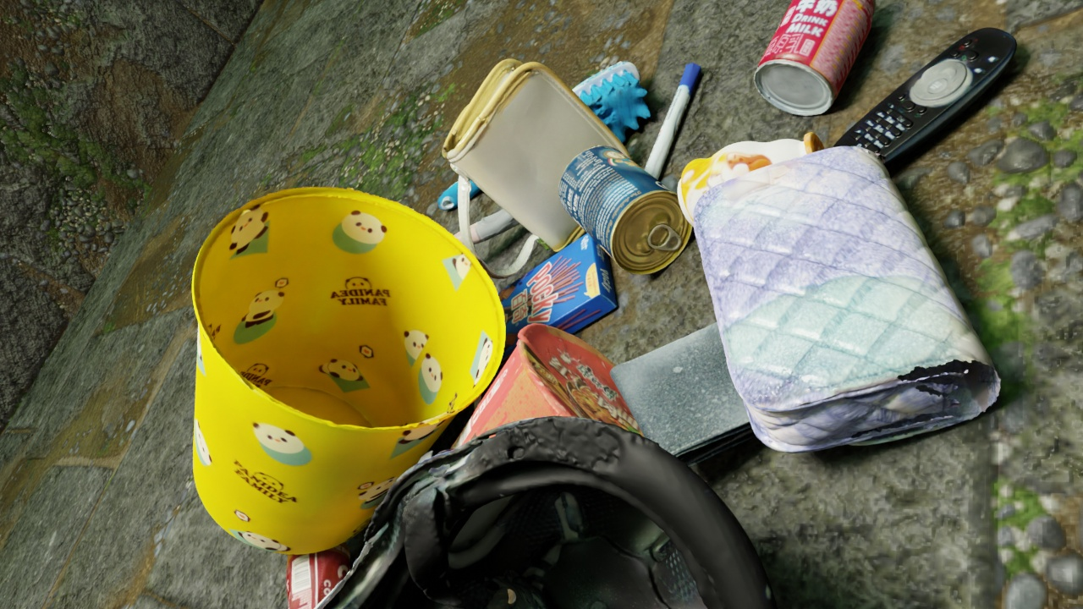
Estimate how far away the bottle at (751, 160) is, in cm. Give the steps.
Edges: (681, 208), (813, 132)
Physical size across the view ~ 11.7 cm
Size in pixels = sqrt((813 - 681)**2 + (208 - 132)**2) = 152 px
Focal length ~ 780 px
Depth = focal length * physical size / size in pixels = 780 * 11.7 / 152 = 60.0 cm
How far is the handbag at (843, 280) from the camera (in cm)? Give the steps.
Edges: (804, 154), (882, 443)
Physical size across the view ~ 18.6 cm
Size in pixels = sqrt((882 - 804)**2 + (443 - 154)**2) = 299 px
Depth = focal length * physical size / size in pixels = 780 * 18.6 / 299 = 48.5 cm
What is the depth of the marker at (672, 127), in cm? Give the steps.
Edges: (694, 63), (651, 175)
Physical size across the view ~ 11.5 cm
Size in pixels = sqrt((694 - 651)**2 + (175 - 63)**2) = 120 px
Depth = focal length * physical size / size in pixels = 780 * 11.5 / 120 = 74.8 cm
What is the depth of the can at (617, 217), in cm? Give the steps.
Edges: (575, 156), (675, 258)
Physical size across the view ~ 12.4 cm
Size in pixels = sqrt((675 - 575)**2 + (258 - 156)**2) = 143 px
Depth = focal length * physical size / size in pixels = 780 * 12.4 / 143 = 67.6 cm
